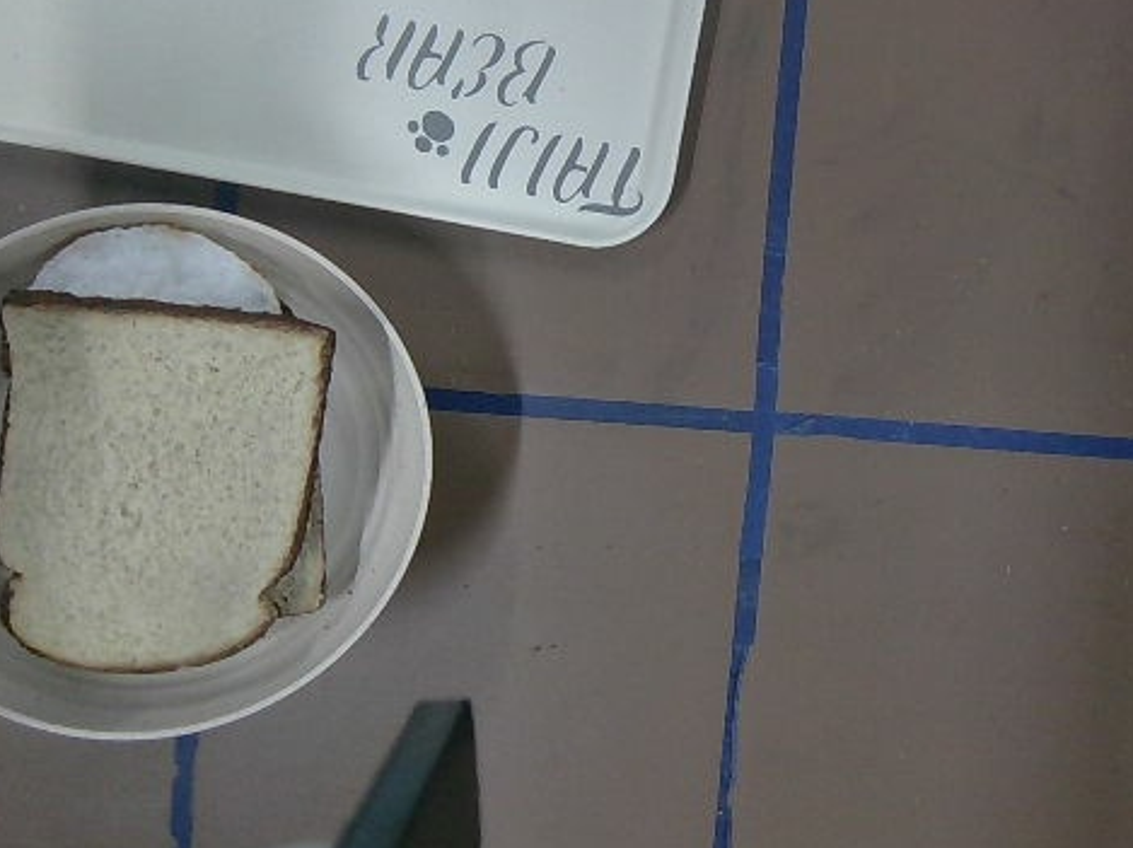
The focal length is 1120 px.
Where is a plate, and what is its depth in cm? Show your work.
Position in the image: (397, 508)
Edge pixels: (190, 206), (190, 733)
Span in pixels = 733 - 206 = 527 px
True span ≈ 21.4 cm
Depth = focal length * true span / span in pixels = 1120 * 21.4 / 527 = 45.5 cm
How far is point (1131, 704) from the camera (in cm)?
51.7
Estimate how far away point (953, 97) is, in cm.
50.4
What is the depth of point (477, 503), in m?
0.502
